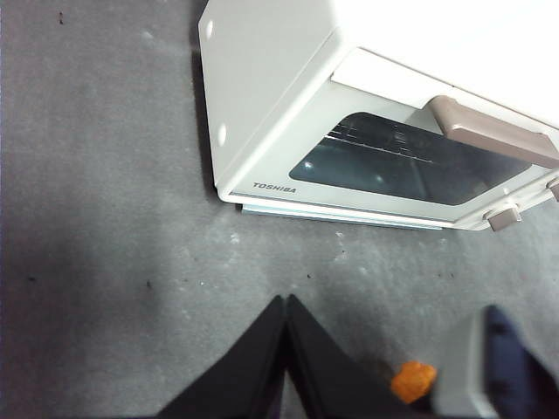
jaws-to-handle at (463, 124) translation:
108mm right, 34mm up, 144mm forward
